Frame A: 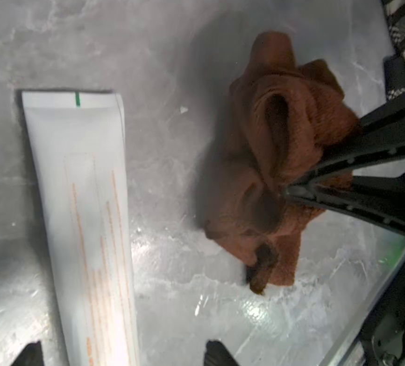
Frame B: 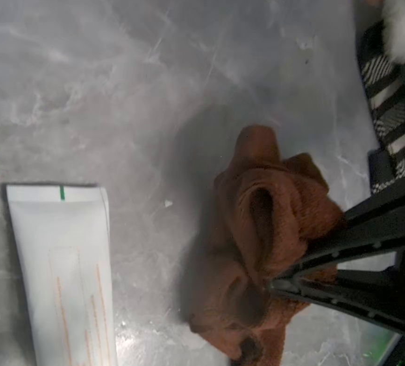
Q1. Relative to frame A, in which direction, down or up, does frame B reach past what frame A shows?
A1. up

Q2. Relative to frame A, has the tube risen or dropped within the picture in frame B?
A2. dropped

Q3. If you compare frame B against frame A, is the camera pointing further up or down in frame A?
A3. down

